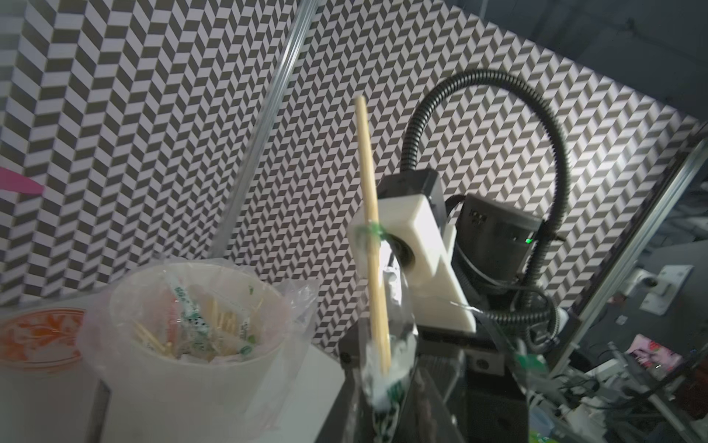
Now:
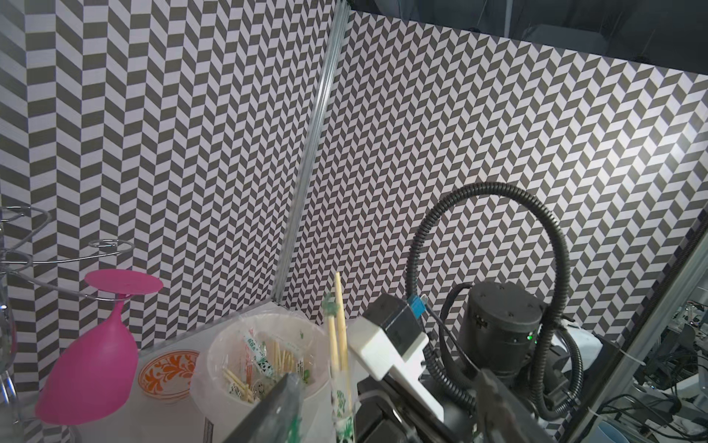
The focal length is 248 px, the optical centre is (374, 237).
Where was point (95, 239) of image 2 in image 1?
out of view
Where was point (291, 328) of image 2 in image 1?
[236, 284]
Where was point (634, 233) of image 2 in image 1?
[580, 230]
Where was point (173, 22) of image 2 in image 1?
out of view
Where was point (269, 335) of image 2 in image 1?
[205, 290]
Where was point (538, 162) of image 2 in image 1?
[508, 152]
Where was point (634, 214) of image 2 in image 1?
[582, 212]
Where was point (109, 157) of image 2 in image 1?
out of view
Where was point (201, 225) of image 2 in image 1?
[119, 149]
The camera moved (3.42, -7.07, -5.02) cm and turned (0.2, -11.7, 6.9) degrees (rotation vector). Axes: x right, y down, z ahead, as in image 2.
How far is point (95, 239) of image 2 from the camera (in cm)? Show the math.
Match in image 1: out of view, so can't triangulate
Depth by eye ≈ 43.2 cm
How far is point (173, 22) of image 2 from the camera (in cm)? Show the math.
Match in image 1: out of view, so can't triangulate
Depth by eye ≈ 40.4 cm
